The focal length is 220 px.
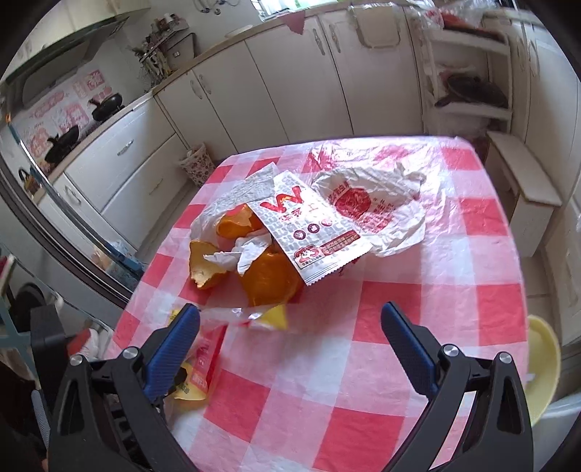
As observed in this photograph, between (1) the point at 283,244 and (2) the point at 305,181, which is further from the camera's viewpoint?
(2) the point at 305,181

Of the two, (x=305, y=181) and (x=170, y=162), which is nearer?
(x=305, y=181)

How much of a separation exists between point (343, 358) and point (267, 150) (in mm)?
391

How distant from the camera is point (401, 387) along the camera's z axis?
124 millimetres

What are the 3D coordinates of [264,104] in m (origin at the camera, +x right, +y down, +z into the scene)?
(-0.136, -0.734, 1.018)

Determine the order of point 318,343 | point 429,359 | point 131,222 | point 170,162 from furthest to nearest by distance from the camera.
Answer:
point 170,162 > point 131,222 > point 318,343 > point 429,359

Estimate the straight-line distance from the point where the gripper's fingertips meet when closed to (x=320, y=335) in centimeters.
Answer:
6.7

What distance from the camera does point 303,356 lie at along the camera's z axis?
0.552 feet

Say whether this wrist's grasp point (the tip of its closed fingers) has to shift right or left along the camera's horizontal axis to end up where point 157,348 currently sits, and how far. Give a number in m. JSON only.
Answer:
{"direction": "left", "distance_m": 0.054}

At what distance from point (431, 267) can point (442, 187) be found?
119mm

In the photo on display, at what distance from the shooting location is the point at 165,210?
50.26 inches

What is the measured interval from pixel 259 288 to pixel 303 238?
5.8 cm

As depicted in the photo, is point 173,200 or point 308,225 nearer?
point 308,225

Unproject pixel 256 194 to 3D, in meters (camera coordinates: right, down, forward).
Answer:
(-0.038, -0.056, 0.250)

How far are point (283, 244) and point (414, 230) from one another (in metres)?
0.12

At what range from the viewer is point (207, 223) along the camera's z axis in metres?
0.27

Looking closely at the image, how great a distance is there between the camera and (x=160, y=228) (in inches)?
49.53

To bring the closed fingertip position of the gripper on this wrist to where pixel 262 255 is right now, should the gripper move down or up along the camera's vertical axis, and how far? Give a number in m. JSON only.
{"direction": "up", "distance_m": 0.025}

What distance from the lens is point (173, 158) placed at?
4.182 ft

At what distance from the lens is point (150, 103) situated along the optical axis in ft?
3.34

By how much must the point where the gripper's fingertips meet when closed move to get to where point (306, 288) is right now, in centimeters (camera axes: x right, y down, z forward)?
(1.4, 0.7, 8.0)

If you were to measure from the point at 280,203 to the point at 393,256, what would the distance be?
0.407ft

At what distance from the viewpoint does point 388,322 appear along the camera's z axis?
101mm

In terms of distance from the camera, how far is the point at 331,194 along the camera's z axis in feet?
0.84

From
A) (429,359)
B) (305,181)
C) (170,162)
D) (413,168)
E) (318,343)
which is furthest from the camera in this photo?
(170,162)

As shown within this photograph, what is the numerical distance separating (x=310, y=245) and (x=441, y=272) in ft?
0.41

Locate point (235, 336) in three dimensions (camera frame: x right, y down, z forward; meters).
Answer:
(-0.053, 0.091, 0.199)
